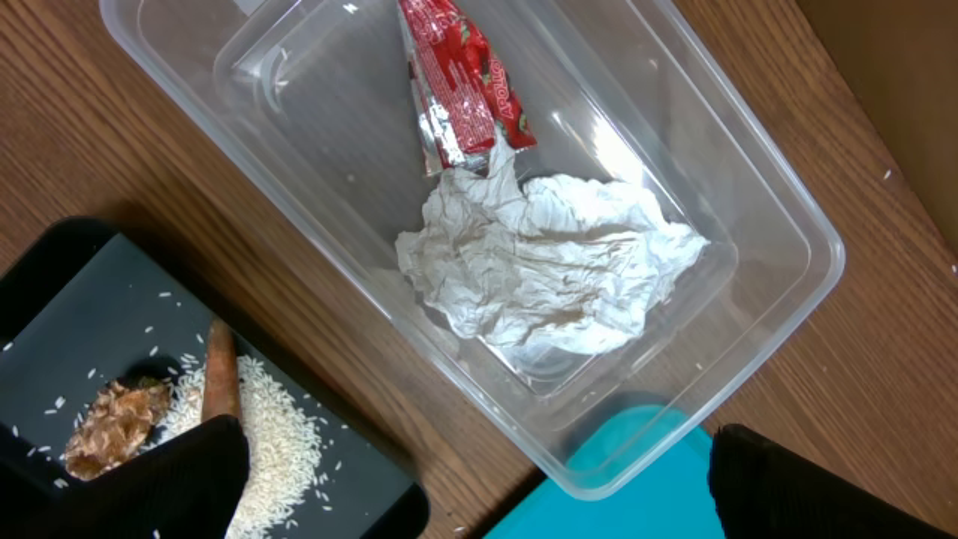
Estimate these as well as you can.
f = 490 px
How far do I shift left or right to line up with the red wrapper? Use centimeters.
left 0.8cm
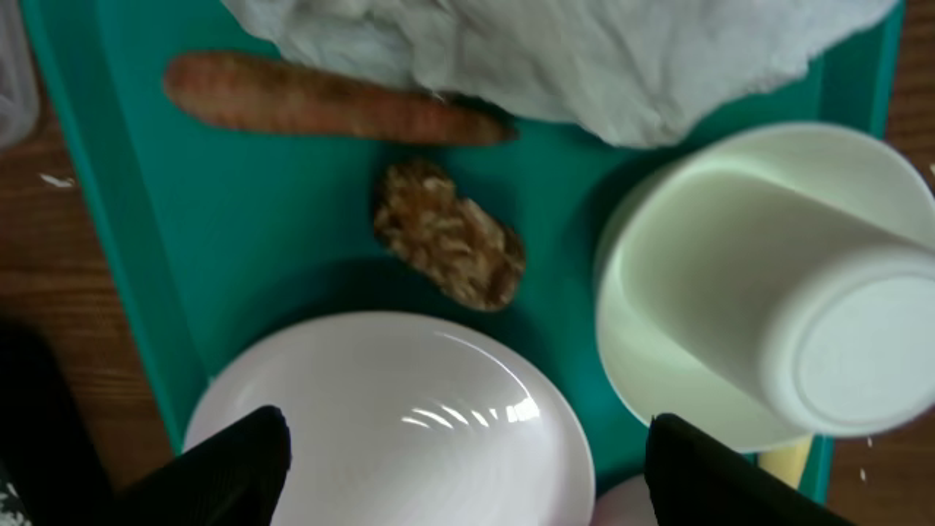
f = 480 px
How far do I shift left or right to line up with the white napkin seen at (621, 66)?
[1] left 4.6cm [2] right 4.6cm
2
